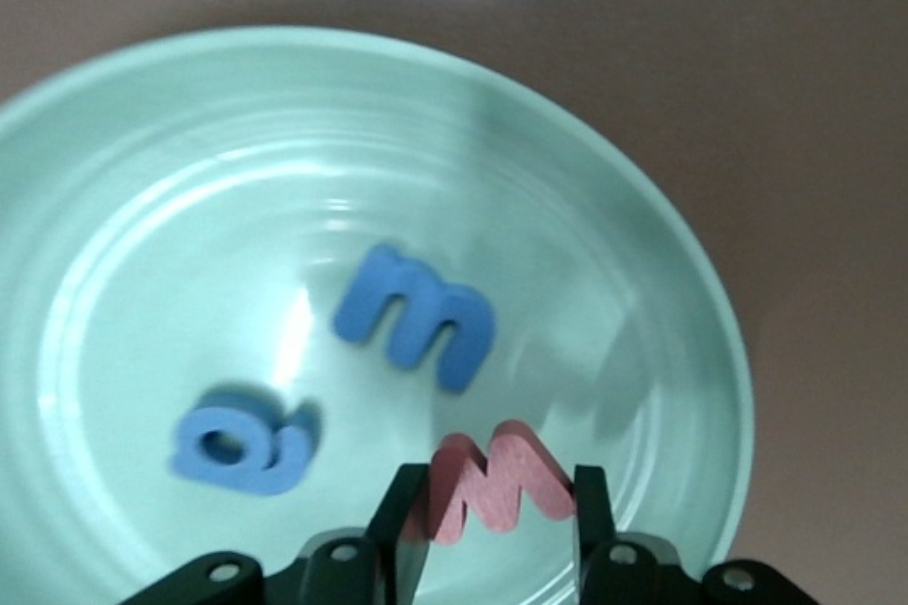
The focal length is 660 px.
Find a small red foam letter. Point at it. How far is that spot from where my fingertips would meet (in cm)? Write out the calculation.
Where the fingertips would meet: at (500, 522), depth ≈ 16.4 cm
Small red foam letter: at (477, 482), depth ≈ 14.7 cm
Ahead = object depth − fingertip depth = 14.7 − 16.4 = -1.7 cm
Right of the fingertips ≈ -0.4 cm
Down from the fingertips ≈ -1.6 cm
Total distance = √(ahead² + right² + down²) = √((-1.7)² + (-0.4)² + (-1.6)²) = 2.4 cm
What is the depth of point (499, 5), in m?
0.15
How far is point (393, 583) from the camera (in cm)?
12.4
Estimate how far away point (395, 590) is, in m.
0.12
